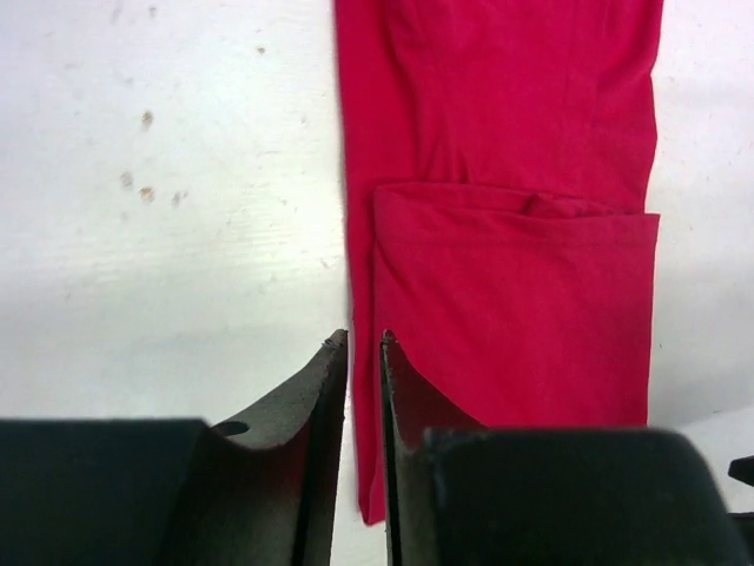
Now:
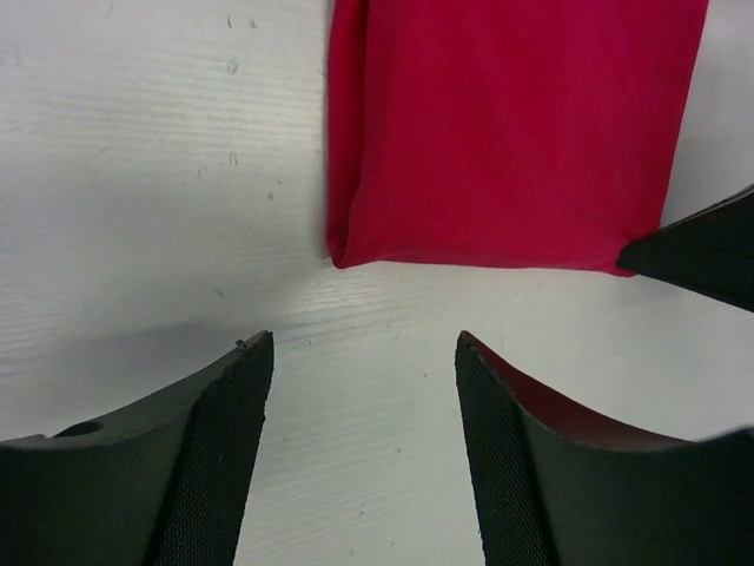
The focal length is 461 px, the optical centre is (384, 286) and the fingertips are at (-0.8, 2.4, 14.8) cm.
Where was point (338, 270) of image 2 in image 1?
[365, 526]
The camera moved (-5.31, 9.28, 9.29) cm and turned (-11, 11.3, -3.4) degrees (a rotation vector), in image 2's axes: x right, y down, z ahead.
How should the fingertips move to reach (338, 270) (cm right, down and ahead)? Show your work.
Same point in image 1: (365, 526)
Lens distortion: small
Corrected for the turn = (365, 526) rotated by (11, -11.3, 3.4) degrees = (266, 424)
Parallax in y = 424 - 270 = 154 px
Pixels from centre = 424 - 286 = 138 px
Depth = (focal length * move down - pixels from centre * move ahead) / parallax = (461 * 9.28 - 138 * 9.29) / 154 = (4278.08 - 1282.02) / 154 = 2996.06 / 154 = 19.5 cm
Right of the camera = (x - centre x) * depth / focal length = (338 - 384) * 19.5 / 461 = -1.9 cm
Down from the camera = (y - centre y) * depth / focal length = (270 - 286) * 19.5 / 461 = -0.7 cm
Offset = (right, down, depth) - fingertips = (-1.9, -0.7, 19.5) - (-0.8, 2.4, 14.8) = (-1.1, -3.1, 4.7) cm
Between the fingers? no
